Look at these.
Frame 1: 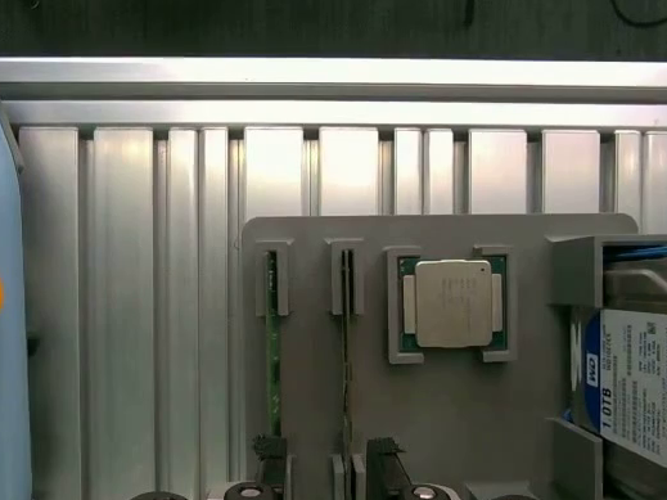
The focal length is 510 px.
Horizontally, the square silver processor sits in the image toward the right.
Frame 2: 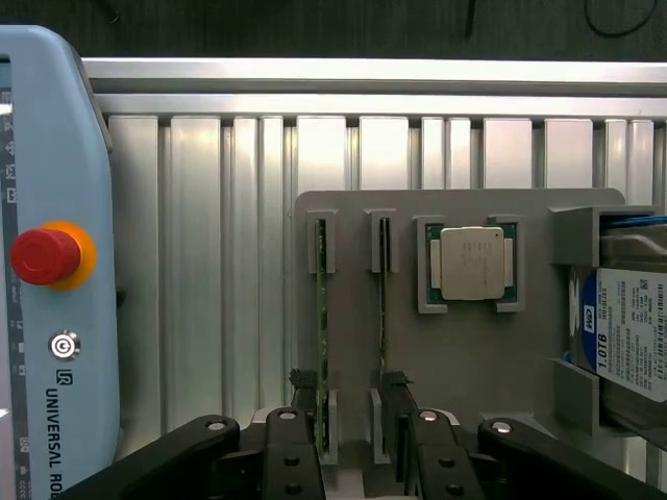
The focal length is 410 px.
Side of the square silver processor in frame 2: right.
